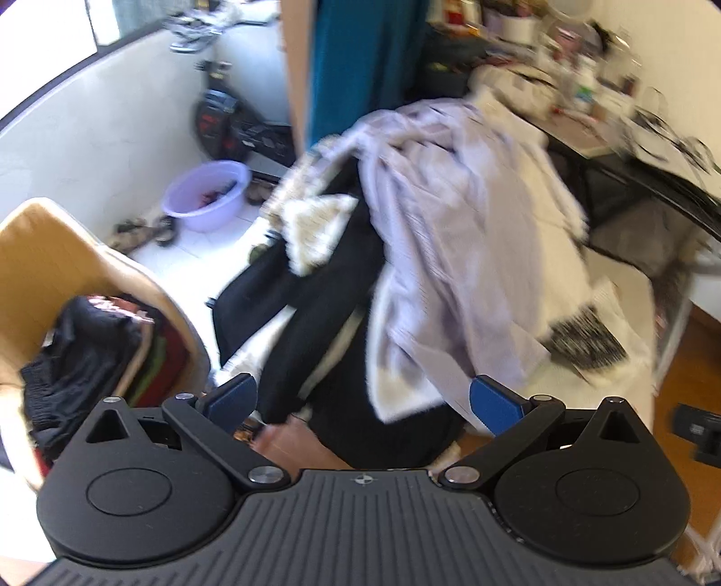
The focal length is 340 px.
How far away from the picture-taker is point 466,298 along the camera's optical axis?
1.198 ft

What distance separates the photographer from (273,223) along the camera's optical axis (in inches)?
26.12

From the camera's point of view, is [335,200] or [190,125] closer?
[335,200]

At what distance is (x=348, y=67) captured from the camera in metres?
0.617

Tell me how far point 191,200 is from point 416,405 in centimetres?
161.8

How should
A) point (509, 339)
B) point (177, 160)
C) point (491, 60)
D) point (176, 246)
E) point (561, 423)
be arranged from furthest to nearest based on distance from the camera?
point (177, 160) > point (176, 246) > point (491, 60) > point (509, 339) > point (561, 423)

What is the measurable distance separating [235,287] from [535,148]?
0.636 m

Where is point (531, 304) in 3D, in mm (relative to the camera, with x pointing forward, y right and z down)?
(409, 225, 11)

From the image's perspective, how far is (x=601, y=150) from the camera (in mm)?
582

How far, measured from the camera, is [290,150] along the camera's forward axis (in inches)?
54.14

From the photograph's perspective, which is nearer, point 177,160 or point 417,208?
point 417,208

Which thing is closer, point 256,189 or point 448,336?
point 448,336

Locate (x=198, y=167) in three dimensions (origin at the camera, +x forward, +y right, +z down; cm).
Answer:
(152.8, -85.6, -67.5)

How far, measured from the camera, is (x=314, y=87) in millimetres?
674

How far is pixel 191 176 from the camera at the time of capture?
5.006ft

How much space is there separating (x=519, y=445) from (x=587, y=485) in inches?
0.85

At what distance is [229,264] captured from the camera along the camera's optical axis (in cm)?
133.5

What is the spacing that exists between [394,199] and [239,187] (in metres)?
1.247

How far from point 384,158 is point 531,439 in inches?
16.94

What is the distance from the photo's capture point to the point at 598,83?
67.1 cm

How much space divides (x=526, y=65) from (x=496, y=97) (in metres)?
0.257

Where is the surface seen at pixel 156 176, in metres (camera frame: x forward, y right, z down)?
(1.605, -1.196, -0.696)

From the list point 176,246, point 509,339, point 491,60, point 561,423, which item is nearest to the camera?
point 561,423
